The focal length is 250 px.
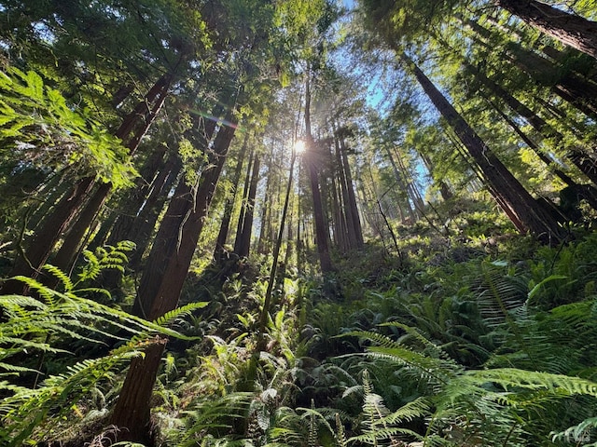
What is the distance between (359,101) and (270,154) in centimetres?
490

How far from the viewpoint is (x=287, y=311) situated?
6.25 m

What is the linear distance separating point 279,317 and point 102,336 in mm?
3666

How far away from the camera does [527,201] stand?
19.9 feet

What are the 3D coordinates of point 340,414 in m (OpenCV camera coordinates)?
(0.42, 1.91, 2.53)

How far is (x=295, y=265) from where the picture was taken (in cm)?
1128

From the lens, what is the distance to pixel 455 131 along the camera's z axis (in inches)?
263

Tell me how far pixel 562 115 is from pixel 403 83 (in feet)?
13.6

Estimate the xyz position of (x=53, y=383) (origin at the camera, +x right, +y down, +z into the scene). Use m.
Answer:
(-1.14, 0.75, 1.18)

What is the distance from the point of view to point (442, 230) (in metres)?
11.4

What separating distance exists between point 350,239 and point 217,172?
10.4 metres

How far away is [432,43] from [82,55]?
7984 millimetres

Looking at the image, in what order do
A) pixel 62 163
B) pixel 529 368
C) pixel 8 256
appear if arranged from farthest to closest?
pixel 8 256, pixel 62 163, pixel 529 368

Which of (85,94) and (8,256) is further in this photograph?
(8,256)

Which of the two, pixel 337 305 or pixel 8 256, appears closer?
pixel 337 305

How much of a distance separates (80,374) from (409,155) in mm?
11876

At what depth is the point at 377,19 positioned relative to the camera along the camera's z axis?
6.23 metres

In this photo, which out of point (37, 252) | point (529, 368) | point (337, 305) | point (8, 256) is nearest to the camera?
point (529, 368)

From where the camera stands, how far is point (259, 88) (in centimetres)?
507

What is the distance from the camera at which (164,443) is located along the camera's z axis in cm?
267

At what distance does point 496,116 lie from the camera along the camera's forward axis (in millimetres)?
6605

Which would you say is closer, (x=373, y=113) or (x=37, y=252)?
(x=37, y=252)

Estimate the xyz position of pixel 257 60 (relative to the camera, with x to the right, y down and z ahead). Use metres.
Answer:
(-0.76, -3.08, 4.78)
